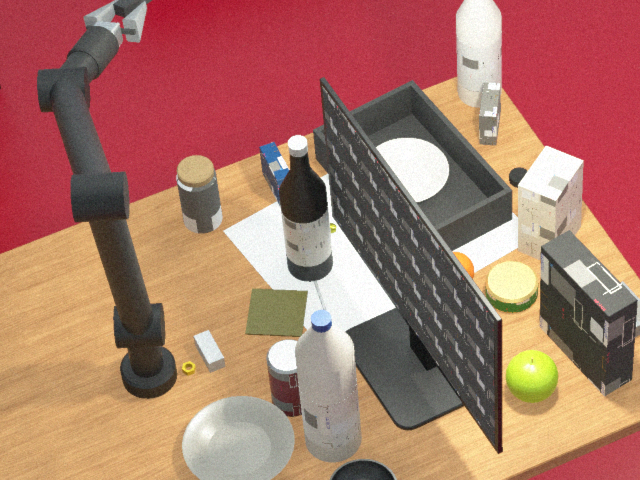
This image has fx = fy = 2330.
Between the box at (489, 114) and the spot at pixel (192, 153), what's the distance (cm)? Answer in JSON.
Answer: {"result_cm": 116}
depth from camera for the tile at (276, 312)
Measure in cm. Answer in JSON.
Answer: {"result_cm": 377}
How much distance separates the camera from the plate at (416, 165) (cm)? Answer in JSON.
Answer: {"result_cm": 395}
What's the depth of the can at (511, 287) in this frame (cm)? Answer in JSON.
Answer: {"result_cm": 374}
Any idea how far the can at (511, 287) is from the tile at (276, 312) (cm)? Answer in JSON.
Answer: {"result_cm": 38}
